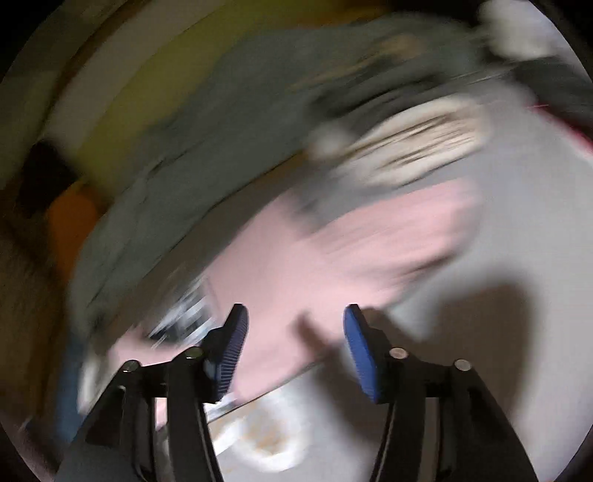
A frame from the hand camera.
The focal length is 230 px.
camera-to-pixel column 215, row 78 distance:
52.1 centimeters
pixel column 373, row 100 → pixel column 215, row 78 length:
61.1 centimeters
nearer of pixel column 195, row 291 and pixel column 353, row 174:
Pixel column 353, row 174
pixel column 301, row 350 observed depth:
15.7 centimeters
